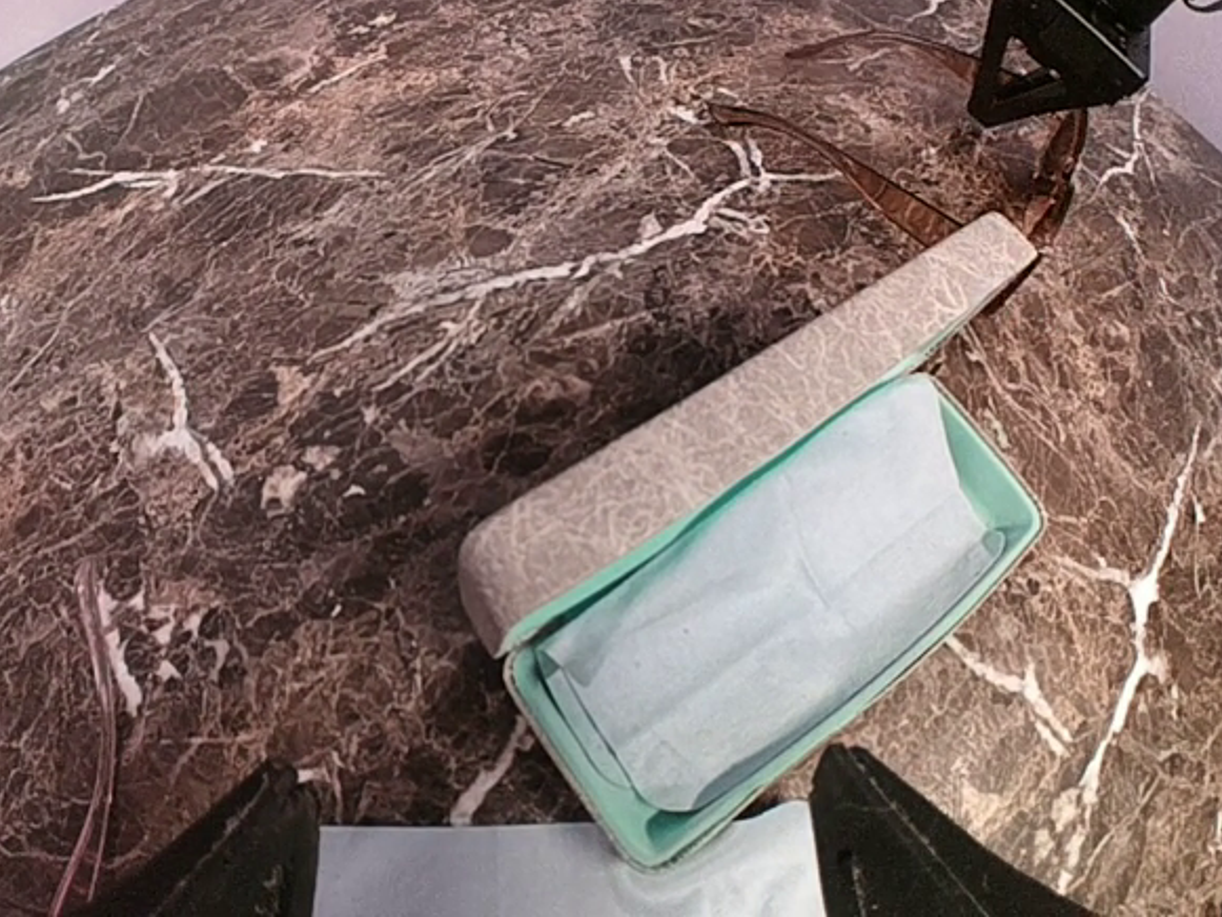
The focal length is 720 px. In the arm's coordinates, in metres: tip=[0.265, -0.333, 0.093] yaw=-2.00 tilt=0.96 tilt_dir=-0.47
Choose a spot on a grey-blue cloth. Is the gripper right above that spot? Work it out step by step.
Grey-blue cloth: pixel (781, 606)
Spot straight below the gripper: (544, 800)
Error right in the image ≈ 0.064 m
Error up in the image ≈ 0.048 m
Image right, in the arm's axes = (cos(yaw), sin(yaw)) = (cos(-2.00), sin(-2.00)) = (-0.416, -0.909)
Image up, in the arm's axes = (-sin(yaw), cos(yaw)) = (0.909, -0.416)
Move = error right × image right + error up × image up = 0.064 × (-0.416, -0.909) + 0.048 × (0.909, -0.416) = (0.017, -0.078) m
Goal = tip + move = (0.265, -0.333) + (0.017, -0.078) = (0.282, -0.411) m
Distance to move = √(0.017² + (-0.078)²) = 0.080 m
Lined up (within 0.02 m)? 0.080 ≥ 0.02, so no
